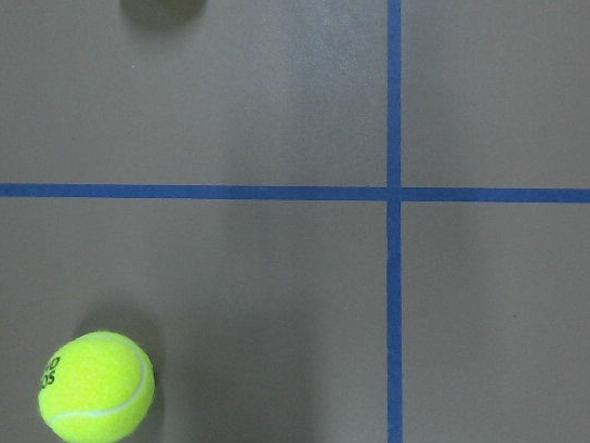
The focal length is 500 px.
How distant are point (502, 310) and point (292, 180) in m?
0.174

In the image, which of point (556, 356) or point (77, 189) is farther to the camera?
point (77, 189)

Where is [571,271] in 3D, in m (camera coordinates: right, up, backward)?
(0.192, -0.035, -0.343)

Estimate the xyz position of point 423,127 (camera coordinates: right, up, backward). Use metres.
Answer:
(0.094, 0.069, -0.362)

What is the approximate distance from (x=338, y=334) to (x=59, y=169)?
0.243m

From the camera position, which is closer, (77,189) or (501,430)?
(501,430)

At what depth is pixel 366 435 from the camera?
0.341m

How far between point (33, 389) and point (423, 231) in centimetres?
30.4

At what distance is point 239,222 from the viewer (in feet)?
1.201

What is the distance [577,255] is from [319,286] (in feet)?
0.594

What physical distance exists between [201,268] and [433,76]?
0.221m

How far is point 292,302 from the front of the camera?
35.6 cm

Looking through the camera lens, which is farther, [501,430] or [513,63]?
[513,63]

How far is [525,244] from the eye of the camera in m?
0.347

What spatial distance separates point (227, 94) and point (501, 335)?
0.862 ft

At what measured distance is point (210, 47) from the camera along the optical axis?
384mm

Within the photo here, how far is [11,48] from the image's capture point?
0.398m

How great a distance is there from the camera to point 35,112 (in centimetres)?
39.0

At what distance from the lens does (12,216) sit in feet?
1.251

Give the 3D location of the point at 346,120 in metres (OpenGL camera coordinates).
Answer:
(0.038, 0.074, -0.368)

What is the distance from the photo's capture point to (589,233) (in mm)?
344
